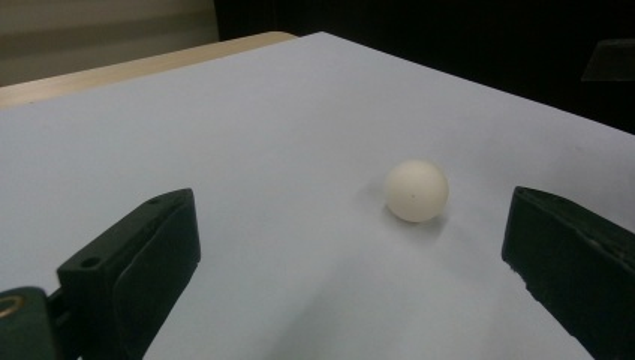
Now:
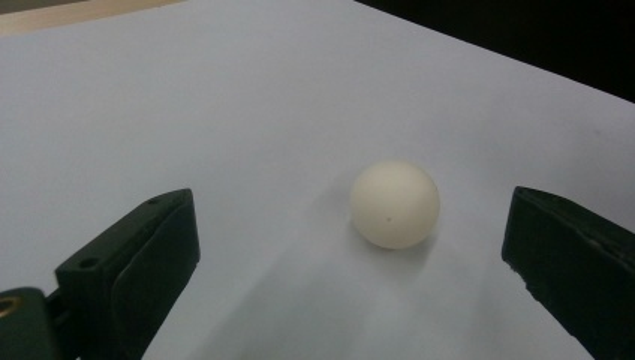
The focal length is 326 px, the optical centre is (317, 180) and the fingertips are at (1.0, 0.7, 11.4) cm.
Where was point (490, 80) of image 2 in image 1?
[489, 108]
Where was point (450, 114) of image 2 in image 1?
[457, 133]
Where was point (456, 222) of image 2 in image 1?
[463, 209]
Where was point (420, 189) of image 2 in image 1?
[436, 177]
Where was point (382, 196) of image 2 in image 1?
[409, 180]
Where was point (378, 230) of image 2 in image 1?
[405, 205]
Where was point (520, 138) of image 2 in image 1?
[515, 151]
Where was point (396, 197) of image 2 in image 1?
[418, 181]
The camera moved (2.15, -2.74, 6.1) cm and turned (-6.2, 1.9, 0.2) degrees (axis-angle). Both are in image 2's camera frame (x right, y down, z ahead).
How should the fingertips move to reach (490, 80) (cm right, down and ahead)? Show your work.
Match in image 1: (489, 108)
Lens distortion: small
Corrected for the turn = (489, 108) rotated by (6.2, -1.9, -0.2) degrees = (480, 71)
Shift in x = 480 - 490 = -10 px
Pixels from centre = 480 - 317 = 163 px
Depth = (focal length * move right - pixels from centre * move ahead) / shift = (326 * 2.15 - 163 * 6.1) / (-10) = (700.9 - 994.3) / (-10) = -293.4 / (-10) = 29.3 cm
Right of the camera ≈ 15.7 cm
Down from the camera ≈ -9.1 cm
From the fingertips = (right, down, depth) - fingertips = (15.7, -9.1, 29.3) - (1.0, 0.7, 11.4) = (14.7, -9.8, 17.9) cm
If I closed now, would that point be between the fingertips? no
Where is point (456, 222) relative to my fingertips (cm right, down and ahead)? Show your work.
Match in image 1: (463, 209)
Lens distortion: small
Corrected for the turn = (463, 209) rotated by (6.2, -1.9, -0.2) degrees = (450, 173)
Shift in y = 173 - 222 = -49 px
Pixels from centre = 173 - 180 = -7 px
Depth = (focal length * move down - pixels from centre * move ahead) / shift = (326 * (-2.74) - (-7) * 6.1) / (-49) = (-893.24 - (-42.7)) / (-49) = -850.54 / (-49) = 17.4 cm
Right of the camera = (x - centre x) * depth / focal length = (456 - 317) * 17.4 / 326 = 7.4 cm
Down from the camera = (y - centre y) * depth / focal length = (222 - 180) * 17.4 / 326 = 2.2 cm
From the fingertips = (right, down, depth) - fingertips = (7.4, 2.2, 17.4) - (1.0, 0.7, 11.4) = (6.4, 1.5, 6.0) cm
If I closed now, would that point be between the fingertips? no
